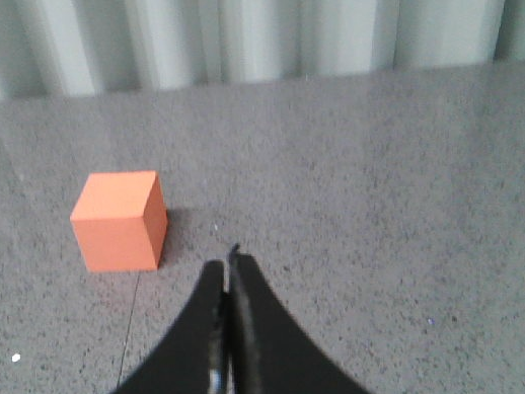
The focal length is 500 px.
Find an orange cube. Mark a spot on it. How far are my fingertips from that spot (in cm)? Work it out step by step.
Where the fingertips would meet: at (233, 295), depth ~ 11.7 cm
Orange cube: at (119, 216), depth ~ 39.9 cm
Forward = object depth - fingertip depth = 39.9 - 11.7 = 28.2 cm
Right of the fingertips ~ -8.4 cm
Down from the fingertips ~ 1.4 cm
Distance = sqrt(forward**2 + right**2 + down**2) = sqrt(28.2**2 + (-8.4)**2 + 1.4**2) = 29.5 cm
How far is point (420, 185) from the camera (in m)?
0.492
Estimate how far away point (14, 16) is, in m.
0.686
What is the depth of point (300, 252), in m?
0.432
